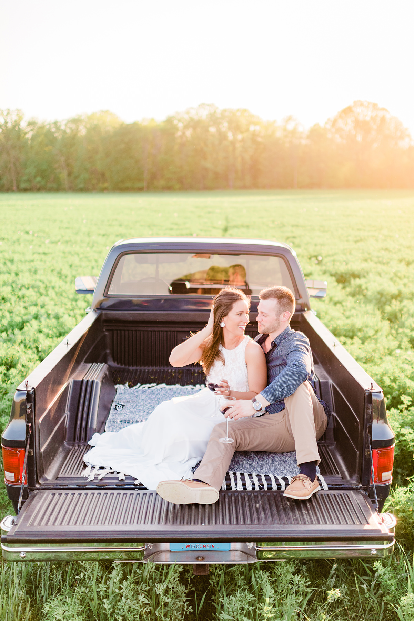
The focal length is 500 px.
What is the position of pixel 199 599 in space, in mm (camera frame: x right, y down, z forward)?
(-44, 1744, 3041)

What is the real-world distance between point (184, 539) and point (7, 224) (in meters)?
26.8

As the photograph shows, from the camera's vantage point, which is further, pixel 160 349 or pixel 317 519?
pixel 160 349

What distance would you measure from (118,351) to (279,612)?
9.14 feet

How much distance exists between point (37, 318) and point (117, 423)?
15.9ft

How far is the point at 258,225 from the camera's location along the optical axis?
26.1 meters

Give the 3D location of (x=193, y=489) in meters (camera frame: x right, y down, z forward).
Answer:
(-0.07, 0.92, 2.59)

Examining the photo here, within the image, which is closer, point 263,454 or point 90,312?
point 263,454

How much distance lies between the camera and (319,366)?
3.96 m

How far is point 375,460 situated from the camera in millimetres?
2744

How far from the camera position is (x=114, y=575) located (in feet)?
9.38

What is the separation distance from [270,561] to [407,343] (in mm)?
4578

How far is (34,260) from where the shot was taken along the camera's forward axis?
1453 cm

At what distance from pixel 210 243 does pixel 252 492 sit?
2.66m

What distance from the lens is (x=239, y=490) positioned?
9.20ft

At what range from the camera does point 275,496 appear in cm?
275

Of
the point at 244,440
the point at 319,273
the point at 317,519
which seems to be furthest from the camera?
the point at 319,273

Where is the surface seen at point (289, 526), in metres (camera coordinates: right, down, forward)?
(0.41, 1.06, 2.48)

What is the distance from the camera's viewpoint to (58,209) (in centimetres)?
3934

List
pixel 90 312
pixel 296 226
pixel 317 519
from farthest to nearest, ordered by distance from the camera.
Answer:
pixel 296 226 > pixel 90 312 > pixel 317 519

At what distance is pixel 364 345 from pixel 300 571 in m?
4.01

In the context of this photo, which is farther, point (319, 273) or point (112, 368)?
point (319, 273)

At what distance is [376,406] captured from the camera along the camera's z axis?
2723mm
